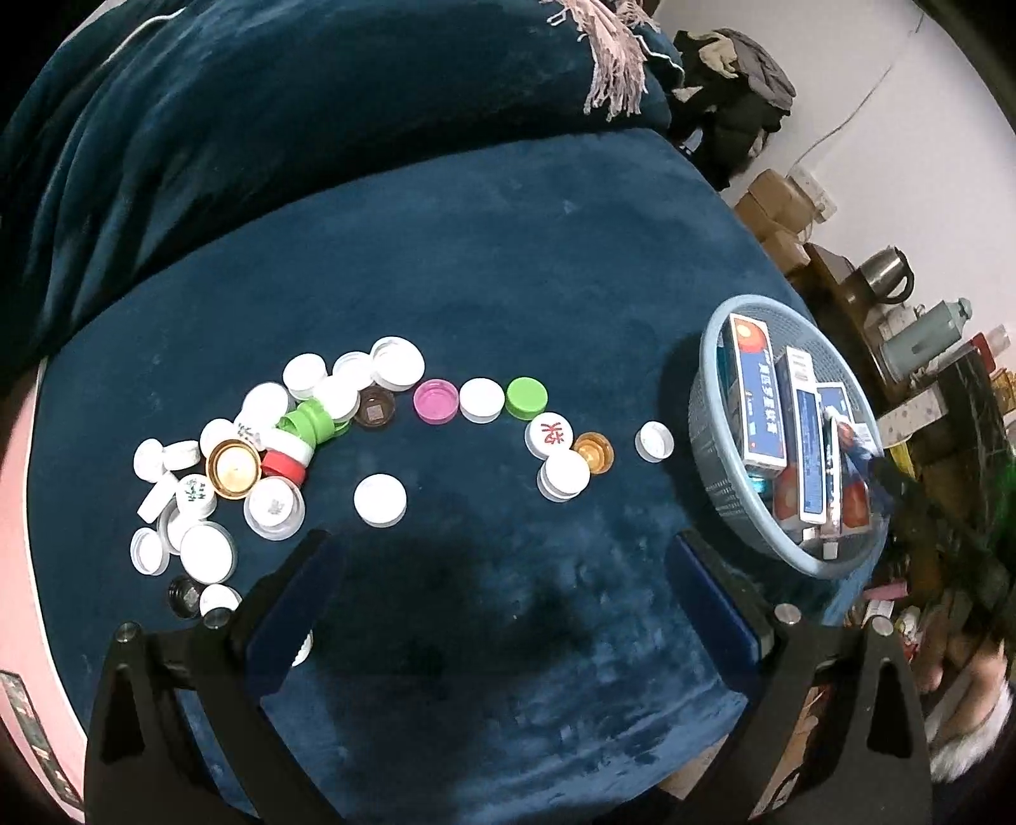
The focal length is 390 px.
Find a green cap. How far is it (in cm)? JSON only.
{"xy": [527, 398], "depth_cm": 27.3}
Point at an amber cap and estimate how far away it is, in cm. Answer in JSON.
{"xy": [593, 452], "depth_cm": 26.9}
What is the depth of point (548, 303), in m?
0.333
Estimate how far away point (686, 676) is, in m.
0.216
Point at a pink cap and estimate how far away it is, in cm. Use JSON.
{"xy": [436, 400], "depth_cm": 26.2}
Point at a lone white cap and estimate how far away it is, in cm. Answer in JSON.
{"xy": [655, 441], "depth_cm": 28.4}
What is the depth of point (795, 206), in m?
1.037
